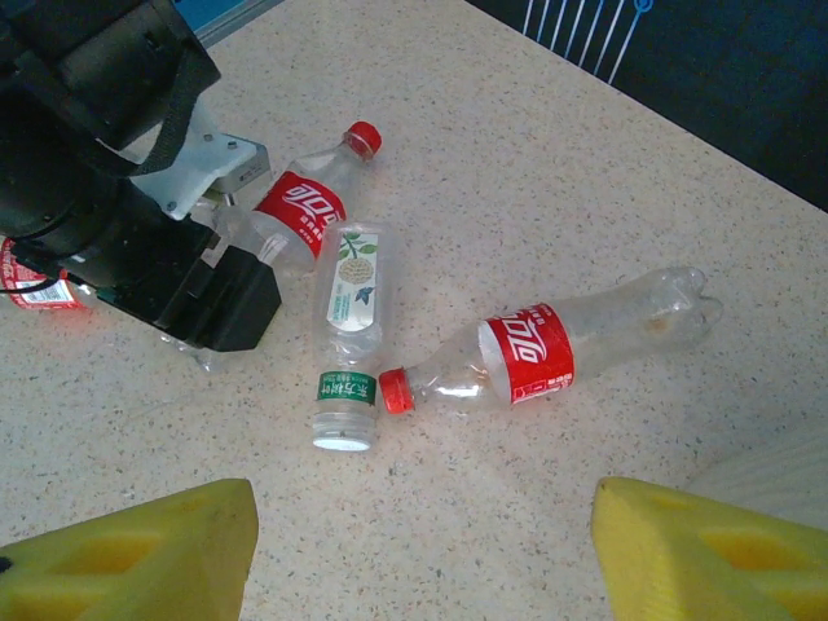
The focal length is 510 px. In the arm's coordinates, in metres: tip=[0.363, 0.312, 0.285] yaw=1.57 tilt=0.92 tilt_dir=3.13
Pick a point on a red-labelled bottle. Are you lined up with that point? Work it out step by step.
Red-labelled bottle: pixel (531, 356)
Where the gripper would land if lowered straight down: (420, 550)
Error right in the picture: about 0.073 m
Error up in the picture: about 0.112 m
Picture right, in the arm's axes = (cos(yaw), sin(yaw)) = (cos(1.57), sin(1.57)) = (0.001, 1.000)
Picture up, in the arm's axes = (-sin(yaw), cos(yaw)) = (-1.000, 0.001)
Move = error right * picture right + error up * picture up = 0.073 * (0.001, 1.000) + 0.112 * (-1.000, 0.001) = (-0.112, 0.073) m
Goal = tip + move = (0.363, 0.312) + (-0.112, 0.073) = (0.251, 0.385) m
Length of the move = sqrt((-0.112)^2 + 0.073^2) = 0.134 m
Lined up (within 0.02 m)? 0.134 >= 0.02, so no
